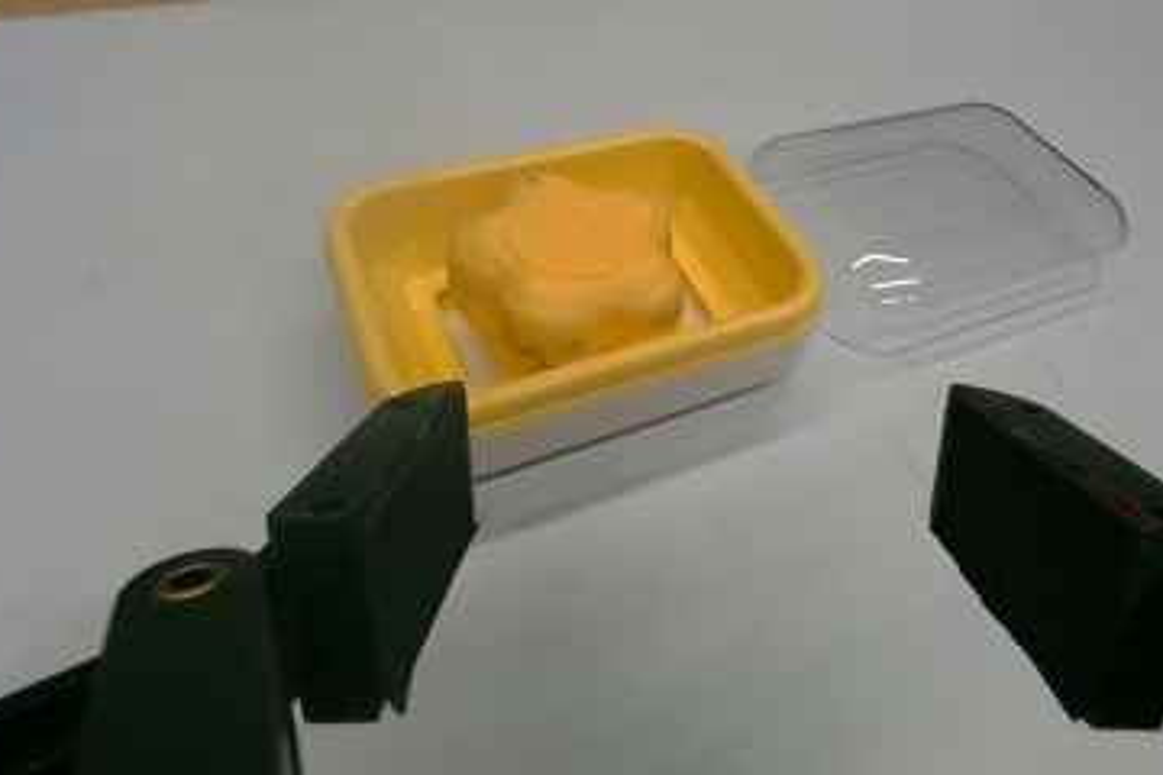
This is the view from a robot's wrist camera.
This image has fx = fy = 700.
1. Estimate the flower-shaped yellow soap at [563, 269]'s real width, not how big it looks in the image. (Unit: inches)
Approximately 2.4 in
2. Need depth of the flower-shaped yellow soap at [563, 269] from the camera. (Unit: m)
Approximately 0.178 m
